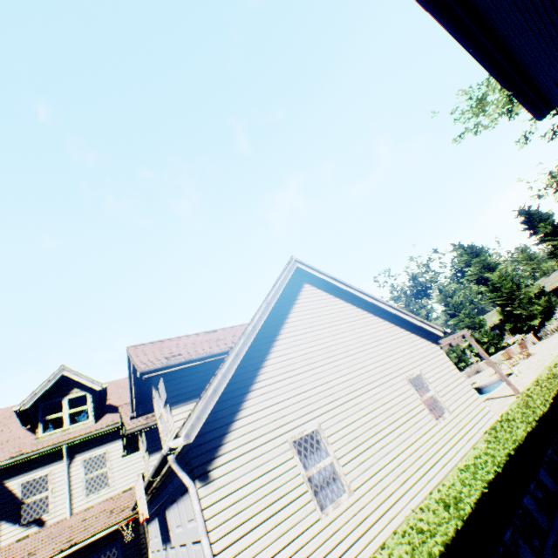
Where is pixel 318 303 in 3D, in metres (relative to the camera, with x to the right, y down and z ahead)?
(1.43, 0.90, 10.06)

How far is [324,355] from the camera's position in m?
8.57

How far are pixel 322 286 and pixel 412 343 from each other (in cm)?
416

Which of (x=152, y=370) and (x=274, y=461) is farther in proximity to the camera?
(x=152, y=370)

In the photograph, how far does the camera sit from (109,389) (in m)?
17.7

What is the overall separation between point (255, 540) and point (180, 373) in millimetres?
4221

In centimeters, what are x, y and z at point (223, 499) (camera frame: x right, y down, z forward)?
(-104, 412, 522)

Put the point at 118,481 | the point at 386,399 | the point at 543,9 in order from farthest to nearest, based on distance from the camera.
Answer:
the point at 118,481 > the point at 386,399 > the point at 543,9

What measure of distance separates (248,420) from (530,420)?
801 cm

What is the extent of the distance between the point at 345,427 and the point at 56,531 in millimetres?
11743

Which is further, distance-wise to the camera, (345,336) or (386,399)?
(345,336)

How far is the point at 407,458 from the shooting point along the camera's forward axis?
7.41 meters

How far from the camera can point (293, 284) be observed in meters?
10.2

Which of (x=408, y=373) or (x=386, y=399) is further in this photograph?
(x=408, y=373)

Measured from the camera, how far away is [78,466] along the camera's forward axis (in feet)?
39.3

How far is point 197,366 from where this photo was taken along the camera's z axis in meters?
8.20

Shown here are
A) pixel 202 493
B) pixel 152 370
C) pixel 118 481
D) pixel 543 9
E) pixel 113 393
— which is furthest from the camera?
pixel 113 393

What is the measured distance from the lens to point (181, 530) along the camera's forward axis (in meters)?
6.66

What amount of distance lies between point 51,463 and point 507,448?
53.5 ft

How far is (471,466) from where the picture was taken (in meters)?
7.15

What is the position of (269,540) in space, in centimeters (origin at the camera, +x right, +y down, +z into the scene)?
(-17, 478, 509)

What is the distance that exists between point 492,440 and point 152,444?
11.4 meters

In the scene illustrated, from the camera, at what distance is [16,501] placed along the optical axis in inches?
419
